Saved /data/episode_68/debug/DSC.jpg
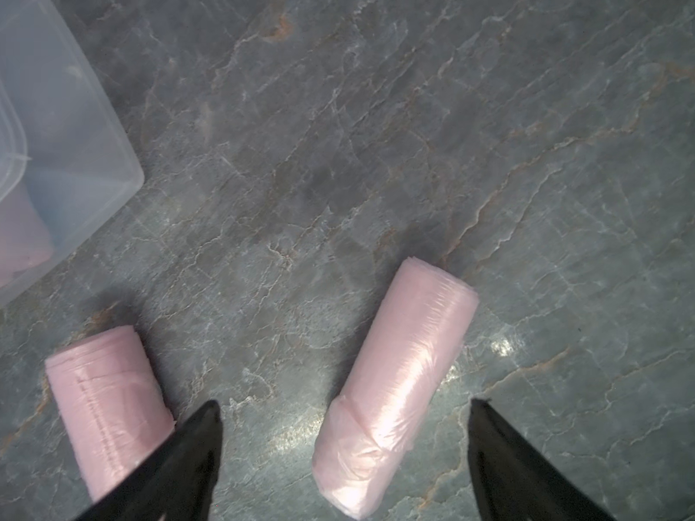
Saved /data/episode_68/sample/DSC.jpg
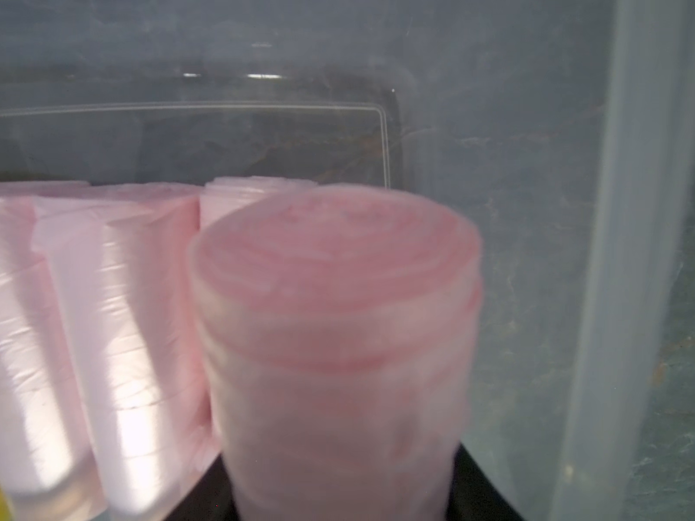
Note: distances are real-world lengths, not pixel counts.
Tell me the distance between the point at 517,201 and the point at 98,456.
18.2 cm
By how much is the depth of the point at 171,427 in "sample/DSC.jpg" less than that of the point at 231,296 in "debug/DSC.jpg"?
11.6 cm
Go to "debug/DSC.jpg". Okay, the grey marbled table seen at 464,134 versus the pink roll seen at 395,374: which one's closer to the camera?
the pink roll
